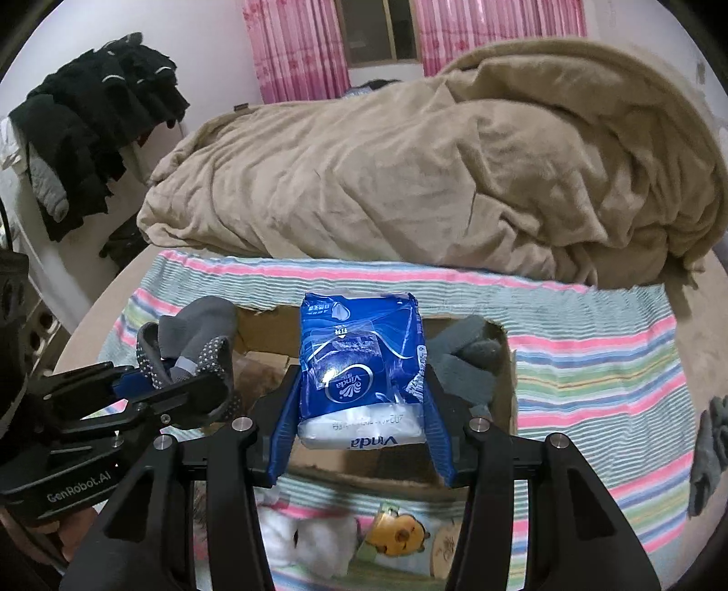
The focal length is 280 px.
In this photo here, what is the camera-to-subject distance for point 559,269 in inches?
11.59

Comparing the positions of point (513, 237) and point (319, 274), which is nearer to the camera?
point (513, 237)

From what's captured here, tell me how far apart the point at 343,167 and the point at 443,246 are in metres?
0.166

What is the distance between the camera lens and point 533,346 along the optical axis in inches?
9.34

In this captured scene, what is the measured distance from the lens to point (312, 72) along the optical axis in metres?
1.902

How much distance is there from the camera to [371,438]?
9.5 centimetres

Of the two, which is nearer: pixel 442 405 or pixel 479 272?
pixel 442 405

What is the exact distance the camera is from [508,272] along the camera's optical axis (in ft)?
0.983

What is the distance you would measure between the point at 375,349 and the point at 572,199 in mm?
292

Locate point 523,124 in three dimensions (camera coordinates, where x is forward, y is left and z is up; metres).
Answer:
(0.240, -0.191, 0.204)

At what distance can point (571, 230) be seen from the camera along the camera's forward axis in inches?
10.02

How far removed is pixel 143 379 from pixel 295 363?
0.161 metres

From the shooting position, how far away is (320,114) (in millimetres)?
520

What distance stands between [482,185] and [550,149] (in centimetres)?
9.6

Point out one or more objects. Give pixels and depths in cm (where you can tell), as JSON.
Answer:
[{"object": "yellow bear toy", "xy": [396, 532], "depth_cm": 13.1}, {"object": "sock", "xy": [196, 345], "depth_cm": 14.5}, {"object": "white plush", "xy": [296, 536], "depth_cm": 13.6}, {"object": "box", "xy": [505, 387], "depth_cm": 16.2}, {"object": "blue Vinda tissue pack", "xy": [359, 358], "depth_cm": 10.7}, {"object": "grey cloth", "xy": [710, 446]}]

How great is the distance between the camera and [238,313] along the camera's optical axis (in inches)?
10.15

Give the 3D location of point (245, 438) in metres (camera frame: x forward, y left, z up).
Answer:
(0.068, 0.032, -0.040)

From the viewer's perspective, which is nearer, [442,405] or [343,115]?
[442,405]
